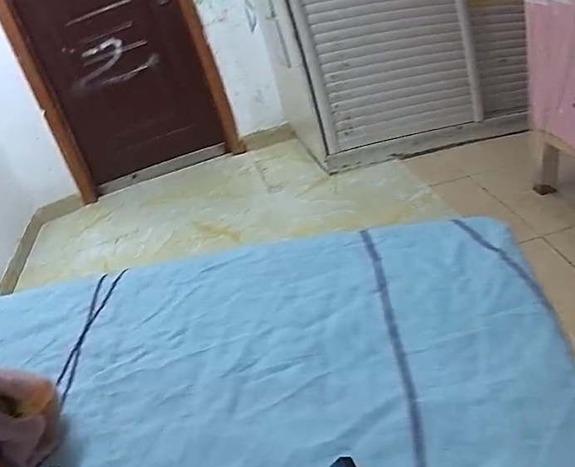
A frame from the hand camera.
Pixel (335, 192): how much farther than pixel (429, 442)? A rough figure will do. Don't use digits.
one hundred eighty-seven centimetres

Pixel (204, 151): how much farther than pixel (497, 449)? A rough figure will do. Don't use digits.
two hundred fifty-one centimetres

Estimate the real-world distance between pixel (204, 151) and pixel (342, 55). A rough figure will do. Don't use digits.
one hundred one centimetres

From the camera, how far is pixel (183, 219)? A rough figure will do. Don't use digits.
two hundred fourteen centimetres

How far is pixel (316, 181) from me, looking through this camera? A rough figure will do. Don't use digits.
two hundred sixteen centimetres

